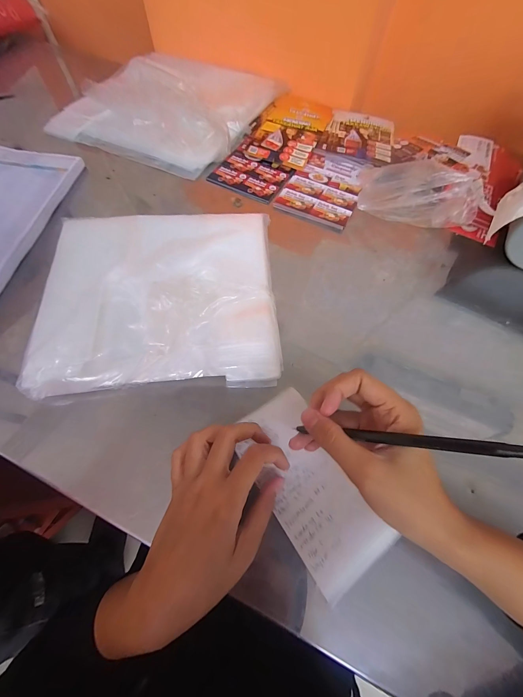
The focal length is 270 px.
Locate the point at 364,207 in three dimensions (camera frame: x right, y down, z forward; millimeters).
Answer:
(148, -204, 382)

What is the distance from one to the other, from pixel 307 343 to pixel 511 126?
2.008ft

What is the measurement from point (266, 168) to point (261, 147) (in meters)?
0.04

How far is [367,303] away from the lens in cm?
32.3

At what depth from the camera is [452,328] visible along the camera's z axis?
0.31 metres

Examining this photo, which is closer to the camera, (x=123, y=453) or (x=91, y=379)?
(x=91, y=379)

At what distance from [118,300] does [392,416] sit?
11.12 inches

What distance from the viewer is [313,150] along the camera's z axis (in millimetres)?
441

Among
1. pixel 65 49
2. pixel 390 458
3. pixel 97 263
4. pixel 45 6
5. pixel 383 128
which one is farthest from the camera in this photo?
pixel 65 49

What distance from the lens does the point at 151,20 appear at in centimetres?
54.0

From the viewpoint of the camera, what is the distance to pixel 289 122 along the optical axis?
46.9cm

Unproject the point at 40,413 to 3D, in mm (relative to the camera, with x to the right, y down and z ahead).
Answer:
(-434, 127, 521)

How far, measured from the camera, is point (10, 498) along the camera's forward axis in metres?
0.70

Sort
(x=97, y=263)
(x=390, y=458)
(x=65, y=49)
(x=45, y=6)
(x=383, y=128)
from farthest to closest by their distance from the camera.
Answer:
(x=65, y=49) → (x=45, y=6) → (x=383, y=128) → (x=97, y=263) → (x=390, y=458)

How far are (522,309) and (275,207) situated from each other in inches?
15.22

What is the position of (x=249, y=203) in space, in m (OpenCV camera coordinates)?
(-0.017, -0.217, 0.396)

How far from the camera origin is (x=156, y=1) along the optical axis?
525 mm

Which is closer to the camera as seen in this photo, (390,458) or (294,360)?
(390,458)

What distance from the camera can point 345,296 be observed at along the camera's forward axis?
0.33 meters

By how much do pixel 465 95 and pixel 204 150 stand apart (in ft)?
1.70

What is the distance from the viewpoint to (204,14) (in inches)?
23.07

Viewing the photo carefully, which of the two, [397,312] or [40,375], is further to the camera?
[397,312]

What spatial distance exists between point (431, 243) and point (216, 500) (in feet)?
1.45
